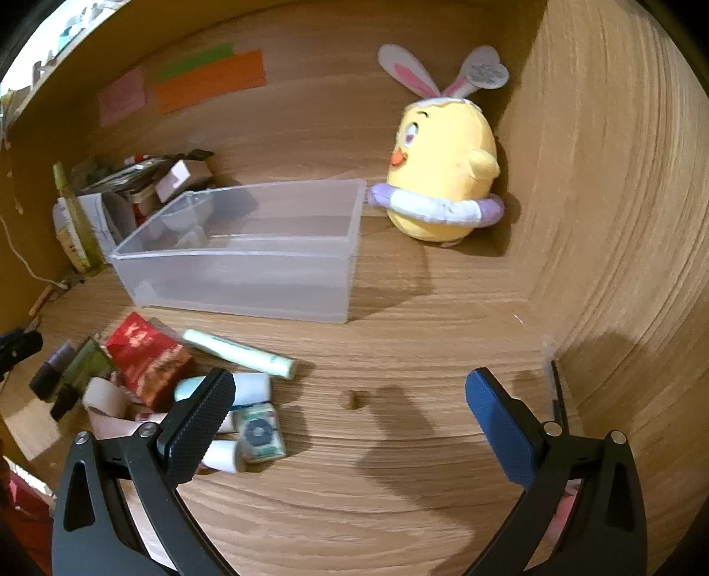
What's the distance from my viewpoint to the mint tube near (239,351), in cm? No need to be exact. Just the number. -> 19
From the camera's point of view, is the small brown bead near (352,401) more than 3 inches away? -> yes
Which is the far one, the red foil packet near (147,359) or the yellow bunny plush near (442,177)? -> yellow bunny plush
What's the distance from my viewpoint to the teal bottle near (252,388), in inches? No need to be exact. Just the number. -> 6
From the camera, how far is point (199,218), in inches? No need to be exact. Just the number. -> 14
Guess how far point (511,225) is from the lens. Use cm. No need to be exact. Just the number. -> 27
